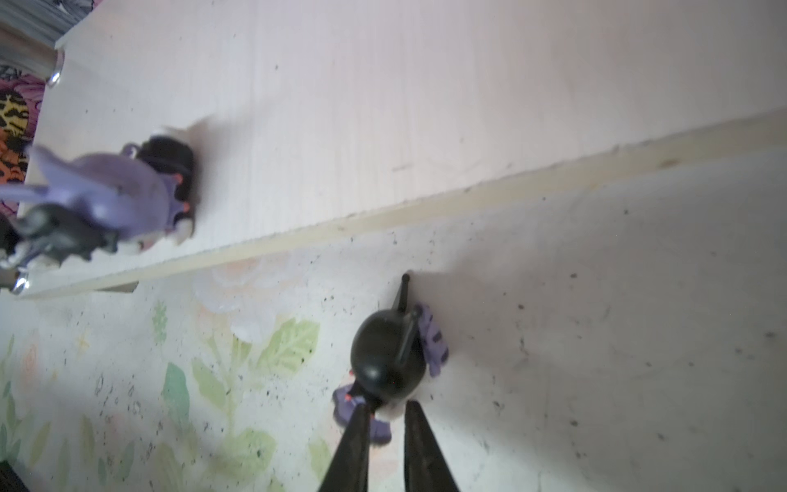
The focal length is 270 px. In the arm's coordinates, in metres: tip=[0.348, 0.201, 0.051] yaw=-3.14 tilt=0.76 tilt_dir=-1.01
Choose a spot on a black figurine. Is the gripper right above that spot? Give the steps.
Black figurine: pixel (383, 362)
Going straight down, the gripper lands at: (422, 386)
Gap right in the picture ≈ -0.004 m
Gap up in the picture ≈ 0.015 m
Picture right, in the arm's axes = (cos(yaw), sin(yaw)) = (cos(-3.14), sin(-3.14)) = (-1.000, -0.002)
Picture up, in the arm's axes = (-sin(yaw), cos(yaw)) = (0.002, -1.000)
Move = gap right × picture right + gap up × picture up = -0.004 × (-1.000, -0.002) + 0.015 × (0.002, -1.000) = (0.004, -0.015) m
Target = tip + move = (0.348, 0.201) + (0.004, -0.015) = (0.352, 0.186) m
Length of the move = √(0.004² + (-0.015)²) = 0.016 m
Lined up (within 0.02 m)? 0.016 < 0.02, so yes
